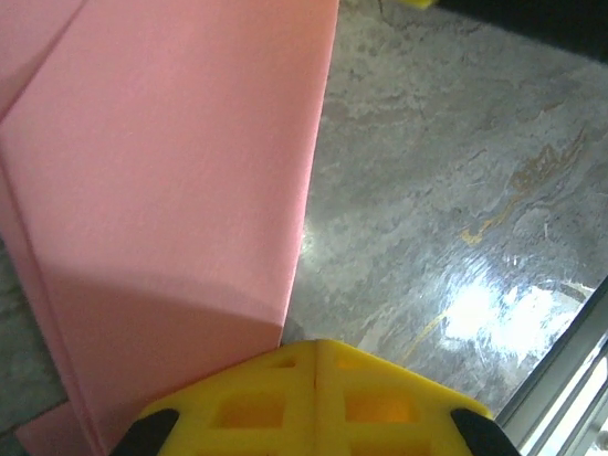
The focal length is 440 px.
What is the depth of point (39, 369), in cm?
6.2
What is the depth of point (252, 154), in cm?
7.4
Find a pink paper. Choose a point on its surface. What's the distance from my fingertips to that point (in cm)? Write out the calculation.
Where the fingertips would meet: at (312, 366), depth ≈ 9.3 cm
Pink paper: at (157, 141), depth ≈ 6.4 cm
Ahead = object depth - fingertip depth = 6.4 - 9.3 = -2.9 cm
Right of the fingertips ≈ -2.3 cm
Down from the fingertips ≈ -4.4 cm
Distance = sqrt(ahead^2 + right^2 + down^2) = sqrt((-2.9)^2 + (-2.3)^2 + (-4.4)^2) = 5.7 cm
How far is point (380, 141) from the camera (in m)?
0.095
